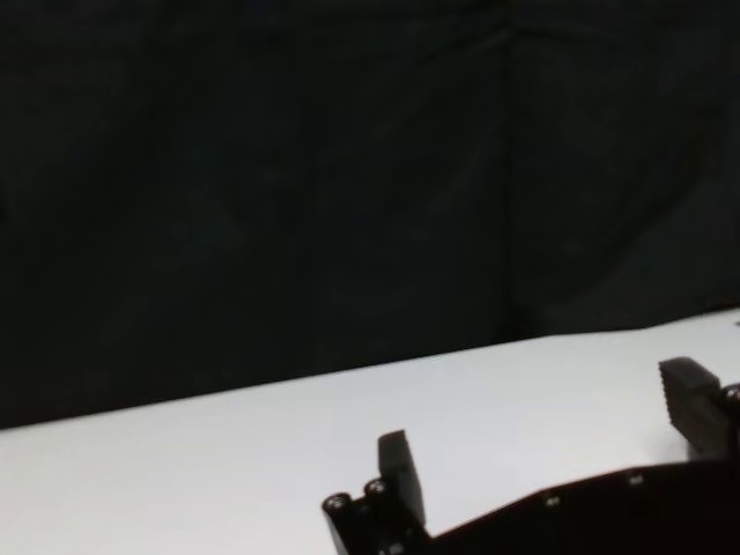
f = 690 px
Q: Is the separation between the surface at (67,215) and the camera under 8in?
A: no
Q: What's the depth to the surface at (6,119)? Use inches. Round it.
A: 17in
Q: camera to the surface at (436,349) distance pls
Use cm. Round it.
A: 59cm
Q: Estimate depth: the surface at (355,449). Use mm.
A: 441mm
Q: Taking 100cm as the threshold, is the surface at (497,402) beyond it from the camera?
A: no
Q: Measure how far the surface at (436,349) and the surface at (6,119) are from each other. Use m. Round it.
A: 0.36m
